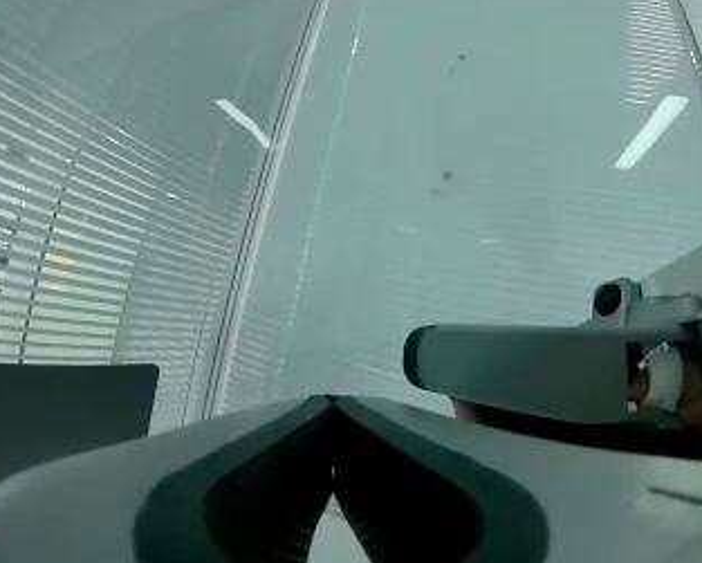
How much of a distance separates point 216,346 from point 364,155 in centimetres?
63.3

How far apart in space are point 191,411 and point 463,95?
3.501 ft

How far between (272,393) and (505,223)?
67.8 centimetres

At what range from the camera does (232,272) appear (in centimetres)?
86.5

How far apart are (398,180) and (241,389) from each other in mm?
669

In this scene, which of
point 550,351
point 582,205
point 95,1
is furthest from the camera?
point 582,205

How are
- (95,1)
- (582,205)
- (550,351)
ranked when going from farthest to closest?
(582,205) → (95,1) → (550,351)

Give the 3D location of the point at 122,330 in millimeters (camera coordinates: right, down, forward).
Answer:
(-443, 107, 585)

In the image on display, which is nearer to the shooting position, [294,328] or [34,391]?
[34,391]

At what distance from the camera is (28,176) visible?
0.361 m

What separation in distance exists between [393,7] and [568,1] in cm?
53.6

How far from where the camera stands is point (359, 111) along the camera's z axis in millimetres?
855

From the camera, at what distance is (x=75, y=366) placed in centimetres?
46.7

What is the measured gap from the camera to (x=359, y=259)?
797 millimetres

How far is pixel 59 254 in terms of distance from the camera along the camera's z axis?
0.439 meters

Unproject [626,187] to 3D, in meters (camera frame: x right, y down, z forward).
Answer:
(0.597, -0.184, 0.600)

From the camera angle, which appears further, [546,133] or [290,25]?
[290,25]

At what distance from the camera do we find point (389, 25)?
2.841 feet

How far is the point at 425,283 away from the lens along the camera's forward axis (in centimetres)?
73.4

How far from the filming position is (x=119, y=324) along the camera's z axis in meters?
0.579

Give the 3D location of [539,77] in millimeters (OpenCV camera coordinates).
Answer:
(478, -492, 690)

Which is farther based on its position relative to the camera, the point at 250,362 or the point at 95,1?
the point at 250,362

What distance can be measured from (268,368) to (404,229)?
1.582 feet
